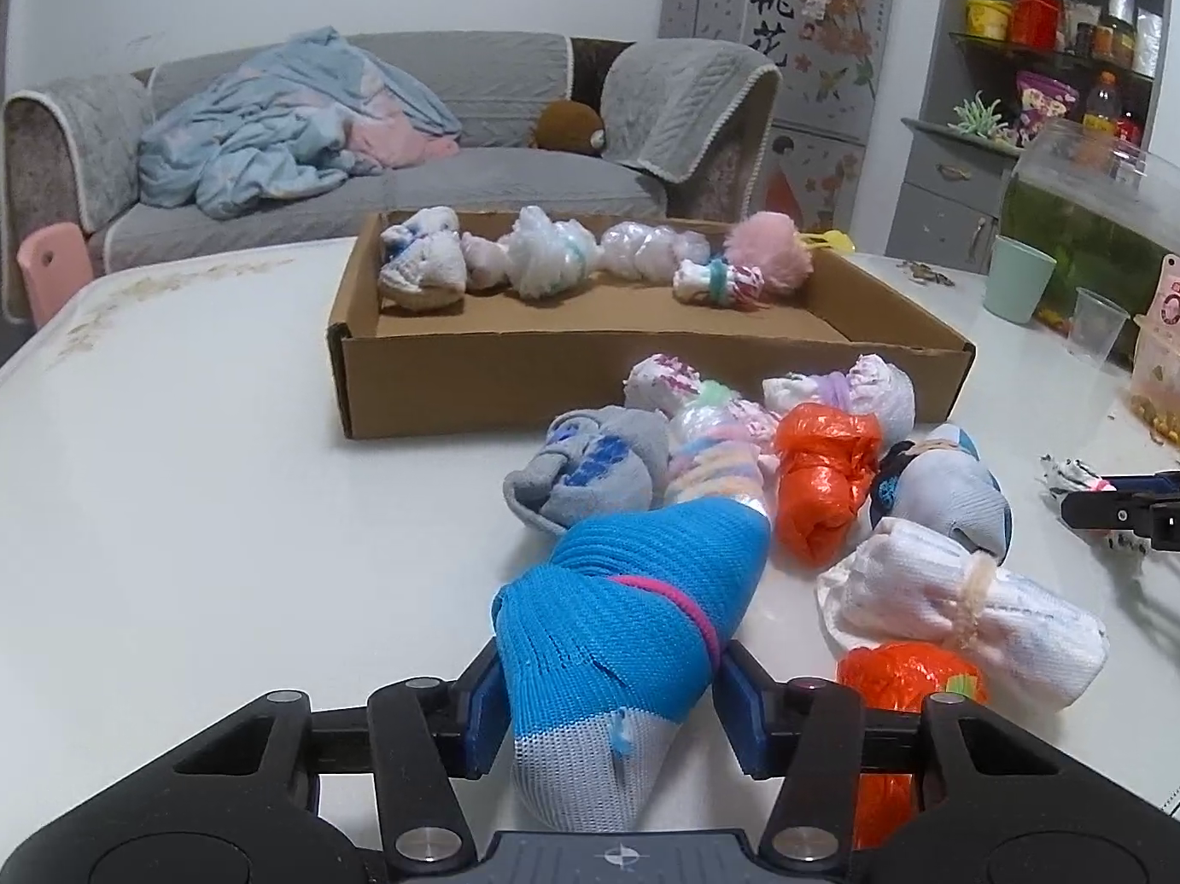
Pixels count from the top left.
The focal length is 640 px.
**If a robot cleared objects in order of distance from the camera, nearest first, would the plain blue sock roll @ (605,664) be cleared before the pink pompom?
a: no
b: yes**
b

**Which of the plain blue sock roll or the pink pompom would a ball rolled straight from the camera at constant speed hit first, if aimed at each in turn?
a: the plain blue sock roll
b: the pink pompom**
a

